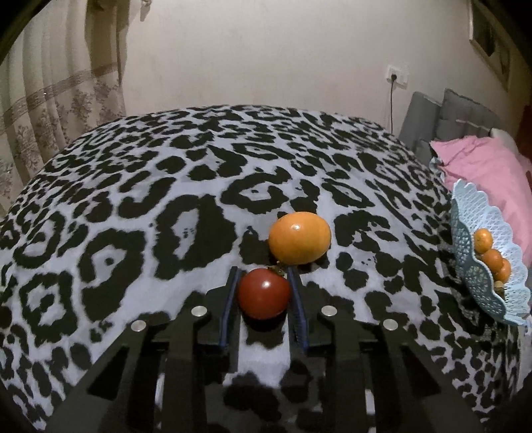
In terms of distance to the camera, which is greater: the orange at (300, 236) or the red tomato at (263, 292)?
It would be the orange.
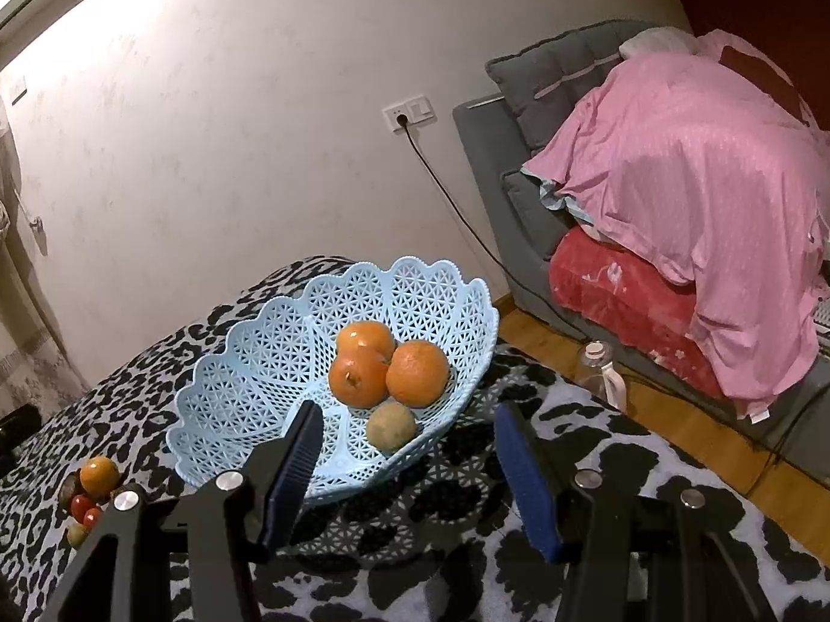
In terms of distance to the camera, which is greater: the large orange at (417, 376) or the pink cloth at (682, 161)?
It would be the pink cloth.
